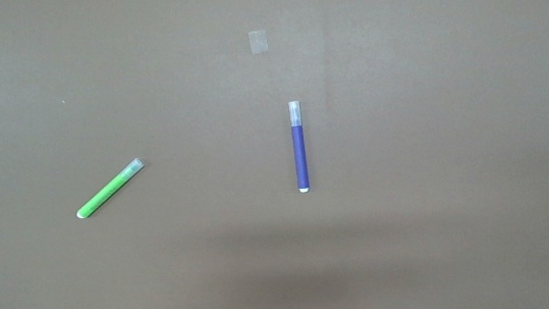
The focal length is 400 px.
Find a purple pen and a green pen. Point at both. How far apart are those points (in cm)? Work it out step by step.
Purple pen: at (294, 106), depth ≈ 56.6 cm
Green pen: at (133, 167), depth ≈ 59.2 cm
Offset in the image plane ≈ 25.7 cm
Depth offset = 59.2 - 56.6 = 2.6 cm
Distance = √(offset in the image plane² + depth offset²) = √(25.7² + 2.6²) = 25.8 cm
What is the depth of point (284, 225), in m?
0.608
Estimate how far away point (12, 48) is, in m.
0.565
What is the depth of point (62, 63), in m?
0.568
